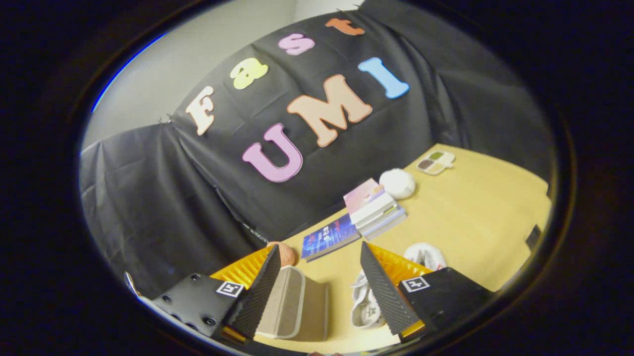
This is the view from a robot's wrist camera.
The blue book near (329, 237) has a depth from the camera of 65.0 cm.
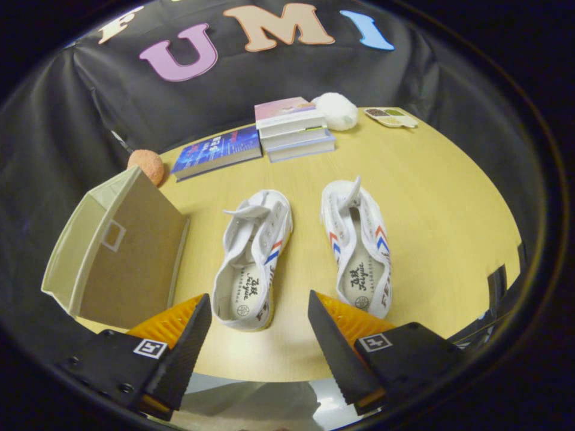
The small palette tray near (392, 117) has a depth from the camera of 52.9 cm.
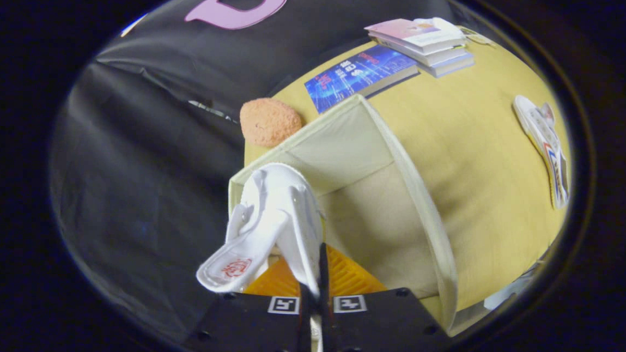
The storage box near (376, 195) has a depth from the camera of 27.9 cm.
